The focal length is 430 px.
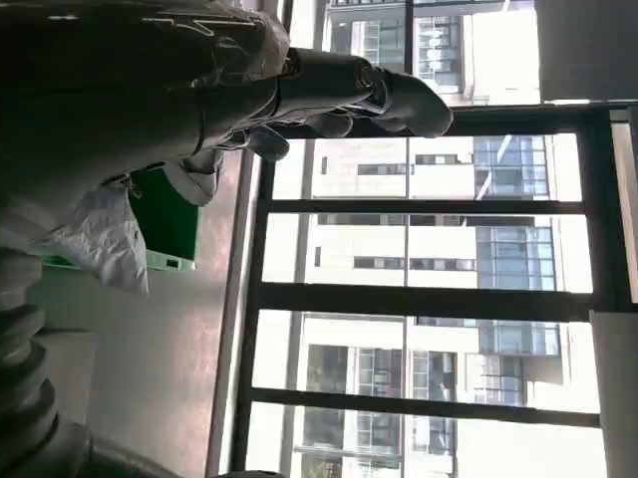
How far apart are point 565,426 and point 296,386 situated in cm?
149.3

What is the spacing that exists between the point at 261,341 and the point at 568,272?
6.144 ft

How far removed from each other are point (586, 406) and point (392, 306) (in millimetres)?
1145

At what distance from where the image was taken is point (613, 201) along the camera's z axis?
91.43 inches

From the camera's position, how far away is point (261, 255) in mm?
2782

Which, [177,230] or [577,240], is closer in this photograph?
[177,230]

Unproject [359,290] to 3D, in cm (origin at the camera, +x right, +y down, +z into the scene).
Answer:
(25.2, 31.7, 263.2)

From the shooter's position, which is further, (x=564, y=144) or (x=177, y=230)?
(x=564, y=144)

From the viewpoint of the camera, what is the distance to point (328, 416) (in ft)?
8.218

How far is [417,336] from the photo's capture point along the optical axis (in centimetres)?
249.4

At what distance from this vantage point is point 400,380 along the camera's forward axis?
8.035 ft

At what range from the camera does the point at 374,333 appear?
2.562 m

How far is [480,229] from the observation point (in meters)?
2.572

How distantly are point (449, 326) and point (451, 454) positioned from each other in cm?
69.3

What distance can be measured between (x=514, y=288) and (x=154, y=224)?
2.359m

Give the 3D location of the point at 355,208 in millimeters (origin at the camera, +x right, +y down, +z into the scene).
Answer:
(243, -201, 2811)

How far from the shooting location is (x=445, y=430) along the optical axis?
91.13 inches

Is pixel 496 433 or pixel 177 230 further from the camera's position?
pixel 496 433

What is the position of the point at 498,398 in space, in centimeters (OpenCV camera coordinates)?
(98.7, 87.7, 227.9)

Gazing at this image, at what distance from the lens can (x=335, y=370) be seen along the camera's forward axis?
2559 mm

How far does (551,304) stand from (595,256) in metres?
0.360
